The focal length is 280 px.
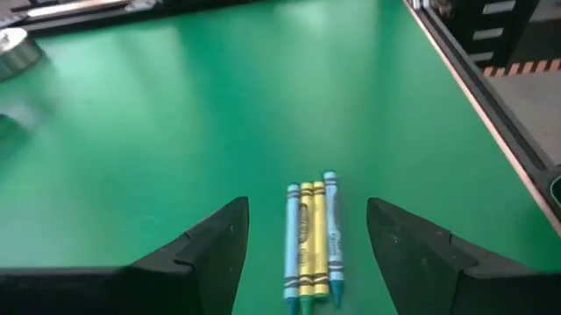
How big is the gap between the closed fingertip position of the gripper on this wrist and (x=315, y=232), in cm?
7.5

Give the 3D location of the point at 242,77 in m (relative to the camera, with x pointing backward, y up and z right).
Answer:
(-0.323, 0.094, -0.046)

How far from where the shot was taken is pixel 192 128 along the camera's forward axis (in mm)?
278

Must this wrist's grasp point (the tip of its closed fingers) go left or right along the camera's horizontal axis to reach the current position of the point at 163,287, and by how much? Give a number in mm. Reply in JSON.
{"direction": "left", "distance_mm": 29}

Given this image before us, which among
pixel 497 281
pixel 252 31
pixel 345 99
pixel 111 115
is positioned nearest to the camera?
pixel 497 281

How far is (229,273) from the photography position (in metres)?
0.079

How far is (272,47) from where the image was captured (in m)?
0.358

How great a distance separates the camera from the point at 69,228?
221 millimetres

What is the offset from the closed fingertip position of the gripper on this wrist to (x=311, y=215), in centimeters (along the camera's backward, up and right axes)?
(-7.8, -1.8, 0.9)

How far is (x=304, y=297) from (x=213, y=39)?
0.361m

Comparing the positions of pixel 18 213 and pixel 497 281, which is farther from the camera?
pixel 18 213

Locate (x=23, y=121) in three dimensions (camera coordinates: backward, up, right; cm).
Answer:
(-33.7, 4.7, -31.2)

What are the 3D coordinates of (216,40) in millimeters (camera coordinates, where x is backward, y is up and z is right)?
(-394, 167, -92)

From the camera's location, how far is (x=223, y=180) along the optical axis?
0.228 m

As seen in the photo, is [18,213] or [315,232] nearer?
[315,232]

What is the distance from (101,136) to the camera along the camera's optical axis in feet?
0.963

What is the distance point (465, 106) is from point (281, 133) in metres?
0.158

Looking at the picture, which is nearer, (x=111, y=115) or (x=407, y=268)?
(x=407, y=268)

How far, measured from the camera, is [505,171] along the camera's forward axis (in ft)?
0.637

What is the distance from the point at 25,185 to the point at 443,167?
36.2 cm

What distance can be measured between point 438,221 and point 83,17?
641mm

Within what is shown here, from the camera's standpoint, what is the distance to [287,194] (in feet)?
0.690

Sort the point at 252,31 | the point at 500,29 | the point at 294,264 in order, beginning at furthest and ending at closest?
the point at 500,29 → the point at 252,31 → the point at 294,264

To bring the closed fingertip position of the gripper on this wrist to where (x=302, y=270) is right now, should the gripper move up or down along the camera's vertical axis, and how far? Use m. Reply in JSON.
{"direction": "down", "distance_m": 0.045}

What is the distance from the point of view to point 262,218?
200 millimetres

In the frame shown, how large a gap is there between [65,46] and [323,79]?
0.452 meters

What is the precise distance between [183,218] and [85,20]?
1.615 feet
